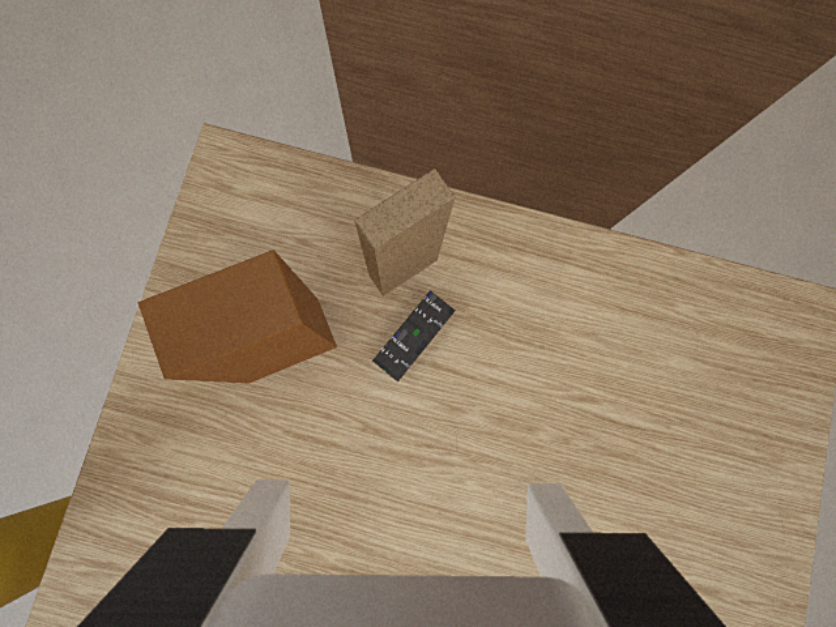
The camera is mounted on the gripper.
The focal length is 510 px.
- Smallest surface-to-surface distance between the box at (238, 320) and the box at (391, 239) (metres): 0.057
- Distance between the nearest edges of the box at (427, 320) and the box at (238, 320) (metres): 0.038
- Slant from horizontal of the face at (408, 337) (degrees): 0
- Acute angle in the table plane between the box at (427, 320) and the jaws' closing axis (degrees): 52
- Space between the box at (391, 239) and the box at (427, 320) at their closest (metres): 0.023
